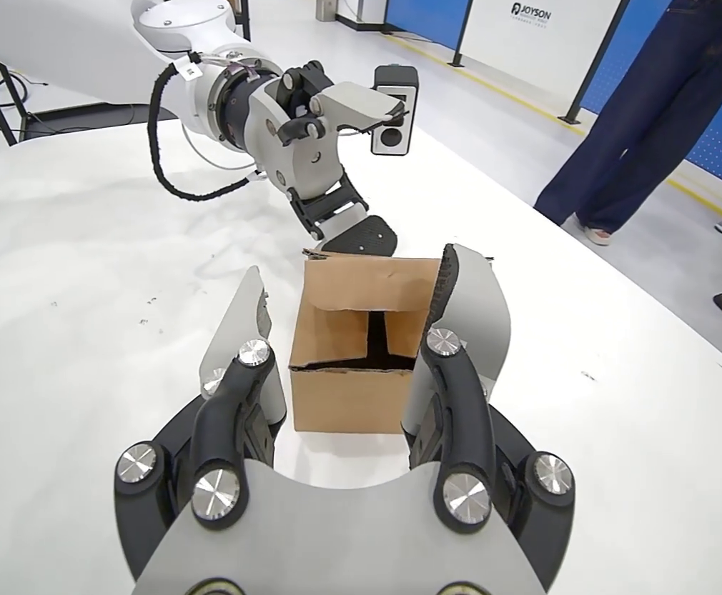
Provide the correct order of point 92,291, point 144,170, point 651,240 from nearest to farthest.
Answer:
point 92,291 < point 144,170 < point 651,240

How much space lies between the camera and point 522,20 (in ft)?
8.429

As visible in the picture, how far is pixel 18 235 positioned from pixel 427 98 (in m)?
2.745

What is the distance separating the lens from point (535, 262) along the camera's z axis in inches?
14.20

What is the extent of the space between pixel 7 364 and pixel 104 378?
0.071 metres

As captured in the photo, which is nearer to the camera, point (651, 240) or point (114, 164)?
point (114, 164)

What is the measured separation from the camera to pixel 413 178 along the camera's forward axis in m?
0.442

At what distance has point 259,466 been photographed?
6.7cm

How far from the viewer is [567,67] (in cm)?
247.6

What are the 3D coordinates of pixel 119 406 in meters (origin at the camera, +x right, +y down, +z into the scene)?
(-0.159, 0.072, 0.218)

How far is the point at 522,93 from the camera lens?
2.881m

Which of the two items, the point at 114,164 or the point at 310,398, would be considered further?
the point at 114,164

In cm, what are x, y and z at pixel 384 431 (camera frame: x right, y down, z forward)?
(1.0, 8.8, 22.7)

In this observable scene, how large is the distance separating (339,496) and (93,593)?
19.3 centimetres

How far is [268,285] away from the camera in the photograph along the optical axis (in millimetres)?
298

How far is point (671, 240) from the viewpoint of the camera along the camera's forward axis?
1.680 m

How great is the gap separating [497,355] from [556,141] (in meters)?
2.773

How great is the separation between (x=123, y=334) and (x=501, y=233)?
0.371m

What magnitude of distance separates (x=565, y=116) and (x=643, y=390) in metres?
3.094

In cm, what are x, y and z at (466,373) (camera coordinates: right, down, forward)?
(2.2, 1.8, 8.1)

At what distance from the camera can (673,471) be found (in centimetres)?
23.5

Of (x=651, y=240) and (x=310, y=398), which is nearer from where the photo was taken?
(x=310, y=398)

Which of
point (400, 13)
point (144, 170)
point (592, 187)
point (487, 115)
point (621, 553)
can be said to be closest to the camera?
point (621, 553)
